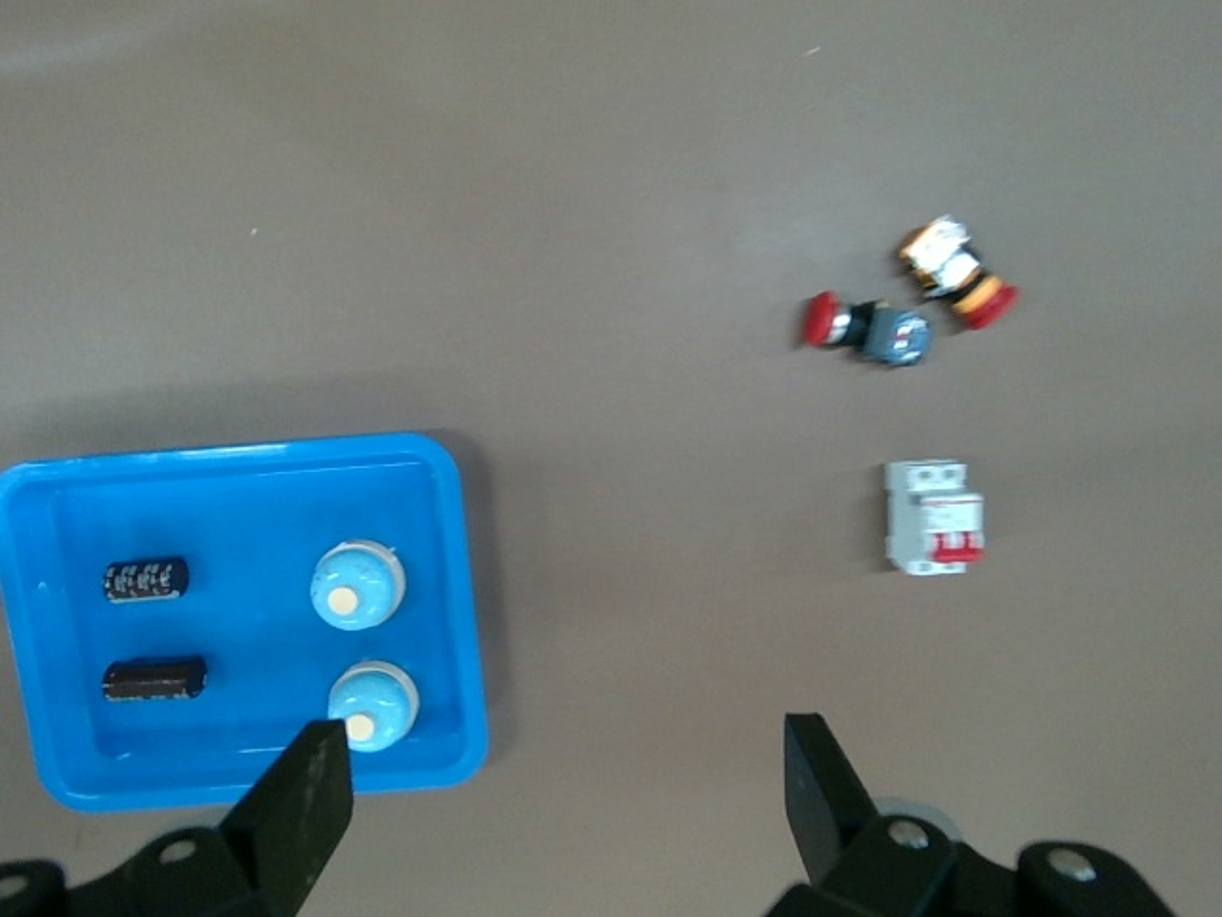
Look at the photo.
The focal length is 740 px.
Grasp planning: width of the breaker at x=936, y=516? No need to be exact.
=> 7 centimeters
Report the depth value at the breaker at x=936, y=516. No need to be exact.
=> 48 centimeters
